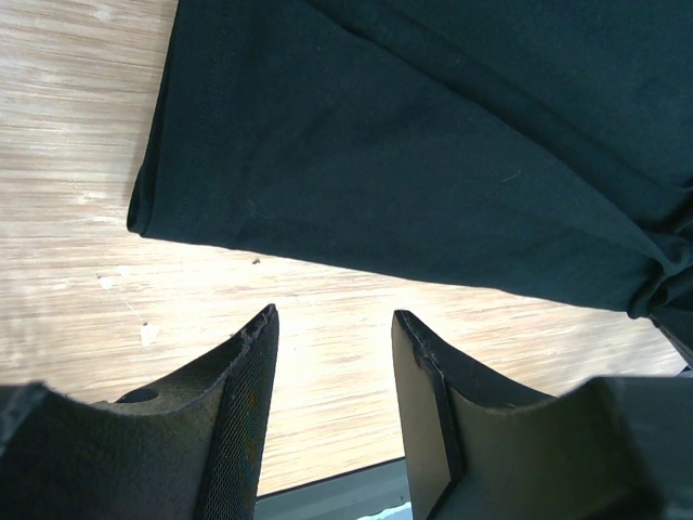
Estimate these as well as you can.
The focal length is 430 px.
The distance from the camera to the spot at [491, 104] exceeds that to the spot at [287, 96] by 4.3 centimetres.
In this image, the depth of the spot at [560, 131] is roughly 25.3 centimetres.
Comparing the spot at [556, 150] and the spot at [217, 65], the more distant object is the spot at [556, 150].
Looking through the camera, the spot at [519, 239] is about 29.6 centimetres away.
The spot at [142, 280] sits 21.3 centimetres from the camera.
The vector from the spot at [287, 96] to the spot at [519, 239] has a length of 19.4 centimetres.
